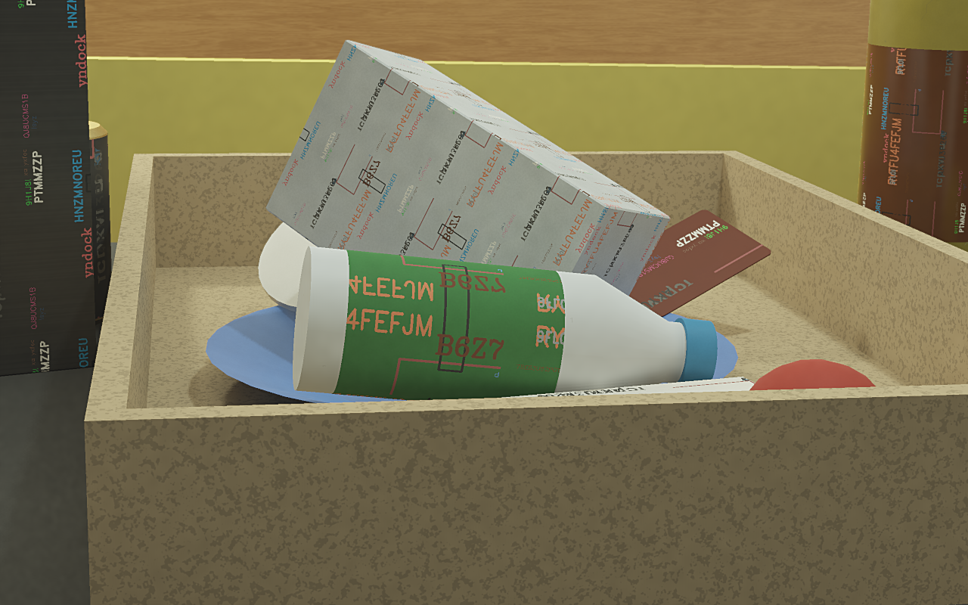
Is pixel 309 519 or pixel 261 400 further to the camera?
pixel 261 400

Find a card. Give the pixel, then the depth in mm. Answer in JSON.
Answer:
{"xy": [693, 262], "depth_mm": 950}

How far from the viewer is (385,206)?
0.82 m

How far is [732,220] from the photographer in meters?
1.15

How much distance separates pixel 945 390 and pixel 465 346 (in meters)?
0.20

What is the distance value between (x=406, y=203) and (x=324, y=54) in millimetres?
3286

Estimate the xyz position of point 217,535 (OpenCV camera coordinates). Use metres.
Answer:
(-0.084, 0.073, 0.546)

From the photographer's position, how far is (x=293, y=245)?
3.116 ft

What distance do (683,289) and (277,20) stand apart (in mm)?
3173

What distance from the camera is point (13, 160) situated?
0.84 meters

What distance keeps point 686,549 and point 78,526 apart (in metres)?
0.23

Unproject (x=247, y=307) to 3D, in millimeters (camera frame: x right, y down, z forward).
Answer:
(-137, 3, 1007)

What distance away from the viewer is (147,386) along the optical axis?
2.734 ft

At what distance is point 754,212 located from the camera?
1.10m

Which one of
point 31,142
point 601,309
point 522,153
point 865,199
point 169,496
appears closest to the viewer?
point 169,496

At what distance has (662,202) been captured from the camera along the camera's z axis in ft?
3.81

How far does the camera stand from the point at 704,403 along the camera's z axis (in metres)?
0.56

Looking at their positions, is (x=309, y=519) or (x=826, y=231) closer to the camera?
(x=309, y=519)
